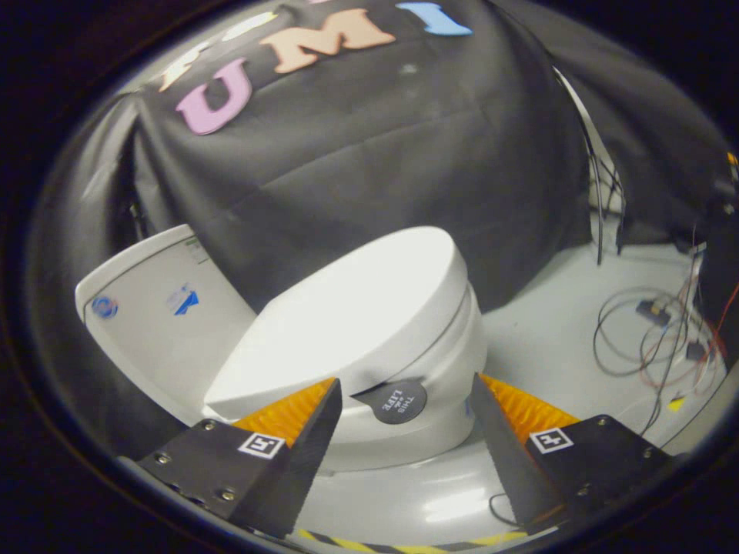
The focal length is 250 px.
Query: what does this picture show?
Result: A fisheye view of a two-fingered gripper in front of a white toilet with its lid down, with a black cloth backdrop behind it.
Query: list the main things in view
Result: toilet, gripper fingers, black curtain, foam-like letters, cables, striped tape
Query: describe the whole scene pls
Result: A white toilet with a closed lid and a few stickers on the tank stands on a pale floor, with colourful letters on the black sheet behind it. Two dark gripper fingers with orange inserts and square markers reach in from the bottom. Loose cables lie on the floor at the right, and yellow and black striped tape runs along the bottom edge.
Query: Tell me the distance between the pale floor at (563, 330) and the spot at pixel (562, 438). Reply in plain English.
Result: Straight-line distance, the pale floor at (563, 330) to the spot at pixel (562, 438): 0.73 metres.
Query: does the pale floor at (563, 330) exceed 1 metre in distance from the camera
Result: no
